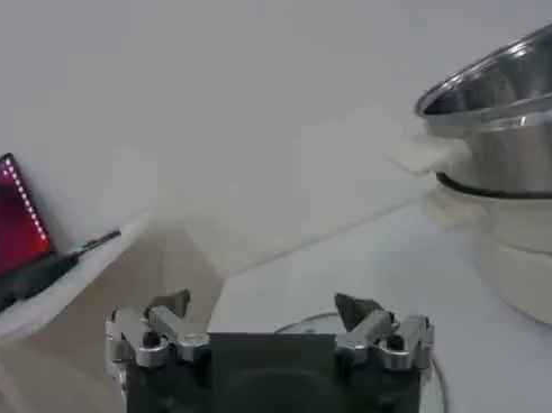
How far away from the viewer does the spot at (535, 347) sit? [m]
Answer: The camera depth at the spot at (535, 347) is 0.354 metres.
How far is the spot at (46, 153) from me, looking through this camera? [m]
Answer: Relative to the camera, the spot at (46, 153) sits at a depth of 0.785 metres.
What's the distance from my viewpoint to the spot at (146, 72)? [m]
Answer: The distance between the lens and the spot at (146, 72) is 0.705 metres.
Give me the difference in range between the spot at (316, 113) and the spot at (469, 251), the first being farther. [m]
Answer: The difference in camera distance, the spot at (316, 113) minus the spot at (469, 251), is 0.181 metres.
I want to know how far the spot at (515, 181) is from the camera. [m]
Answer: The distance between the lens and the spot at (515, 181) is 0.295 metres.
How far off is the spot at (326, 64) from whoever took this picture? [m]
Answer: Relative to the camera, the spot at (326, 64) sits at a depth of 0.665 metres.
